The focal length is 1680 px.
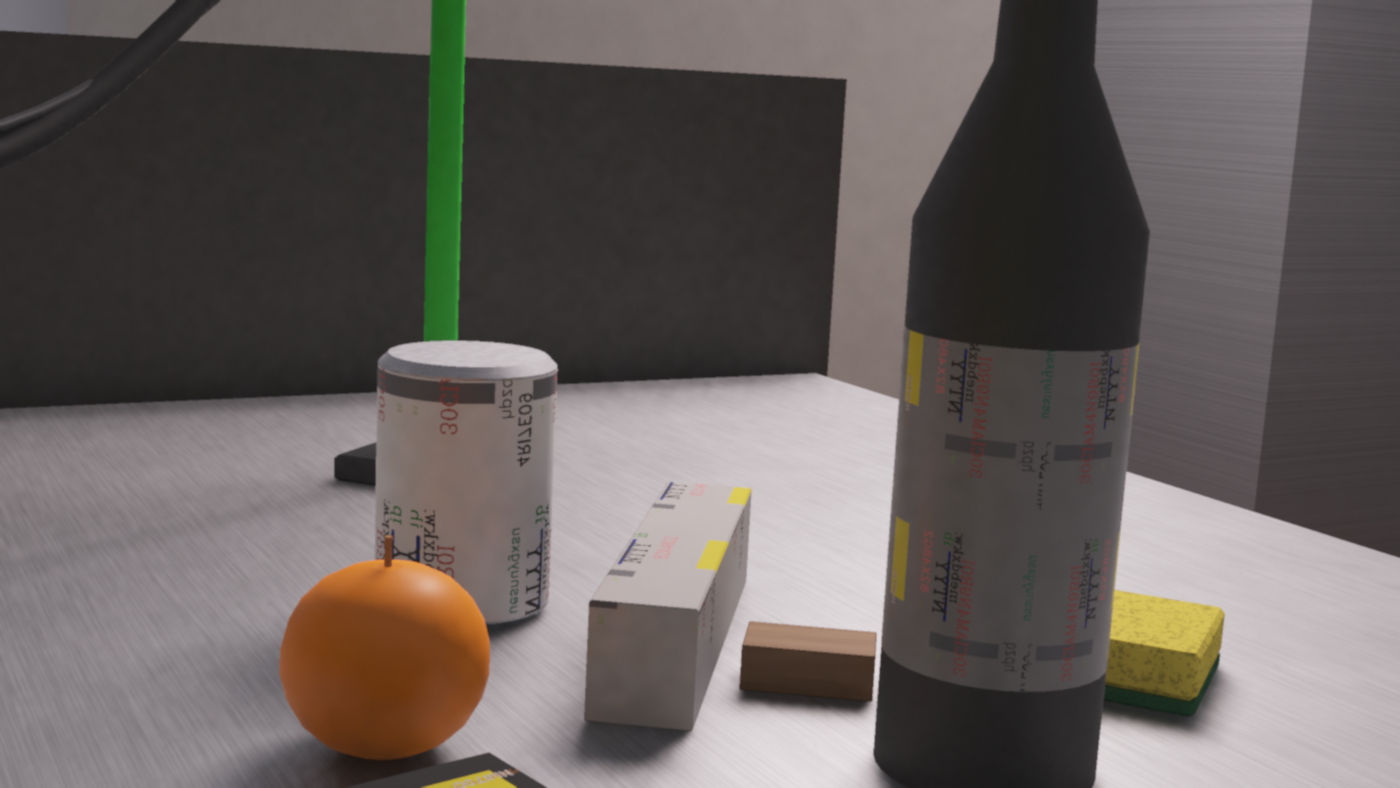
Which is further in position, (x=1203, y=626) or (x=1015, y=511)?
(x=1203, y=626)

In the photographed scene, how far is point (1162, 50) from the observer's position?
92.86 inches

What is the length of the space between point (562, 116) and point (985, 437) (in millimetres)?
753

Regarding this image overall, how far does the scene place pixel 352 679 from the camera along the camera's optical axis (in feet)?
1.73

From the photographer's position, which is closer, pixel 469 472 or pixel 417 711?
pixel 417 711

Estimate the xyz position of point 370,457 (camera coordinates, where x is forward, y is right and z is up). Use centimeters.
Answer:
(92.4, -18.1, -3.5)

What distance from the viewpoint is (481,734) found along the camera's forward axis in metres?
0.58

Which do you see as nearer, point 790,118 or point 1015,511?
point 1015,511

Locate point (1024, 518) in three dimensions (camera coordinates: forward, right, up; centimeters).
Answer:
(52.6, 10.1, -3.9)

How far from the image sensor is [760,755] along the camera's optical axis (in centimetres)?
57.7

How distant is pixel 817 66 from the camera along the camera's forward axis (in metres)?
4.11

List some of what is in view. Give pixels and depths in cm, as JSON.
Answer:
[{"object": "box", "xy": [667, 608], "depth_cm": 58.7}, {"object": "can", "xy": [469, 469], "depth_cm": 67.3}]

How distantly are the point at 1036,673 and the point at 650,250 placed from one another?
779 millimetres

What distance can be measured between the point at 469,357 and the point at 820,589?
0.20 m

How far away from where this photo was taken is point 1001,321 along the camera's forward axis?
0.52 m

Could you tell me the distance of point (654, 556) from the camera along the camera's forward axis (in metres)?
0.65

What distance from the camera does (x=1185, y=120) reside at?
2.33 meters

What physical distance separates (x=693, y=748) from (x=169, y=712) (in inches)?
7.23
